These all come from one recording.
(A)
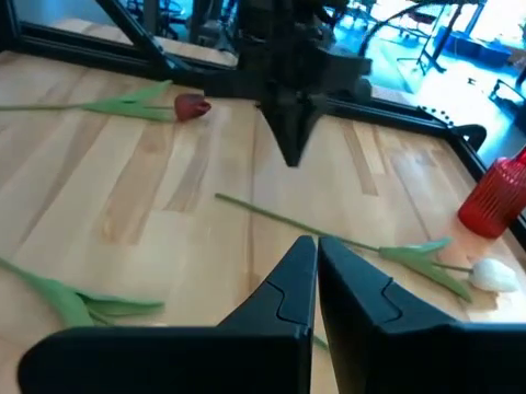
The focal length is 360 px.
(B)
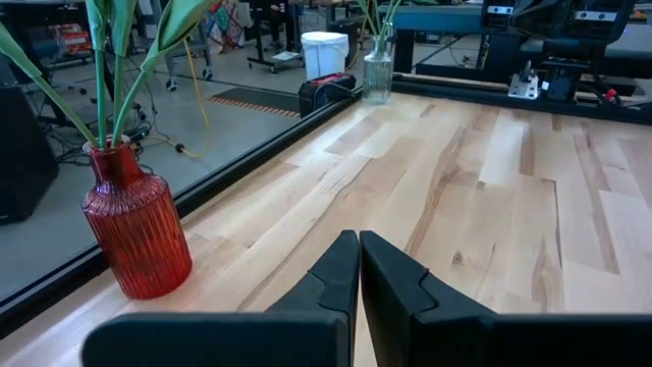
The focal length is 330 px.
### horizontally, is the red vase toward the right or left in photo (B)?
left

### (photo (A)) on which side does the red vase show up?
right

